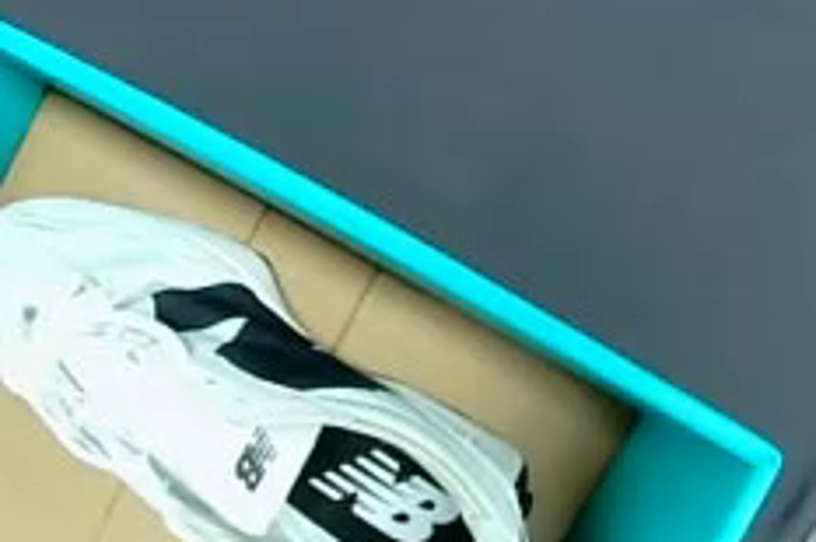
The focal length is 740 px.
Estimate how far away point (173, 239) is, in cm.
31.5
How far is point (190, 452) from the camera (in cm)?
26.1
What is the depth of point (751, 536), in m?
0.358
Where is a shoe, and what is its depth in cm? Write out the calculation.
Location: (145, 333)
Edge pixels: (167, 523), (306, 339)
Size in the image = √((306 - 167)² + (523 - 339)²) = 231 px
True size ≈ 9.0 cm
Depth = focal length × true size / size in the image = 740 × 9.0 / 231 = 28.8 cm
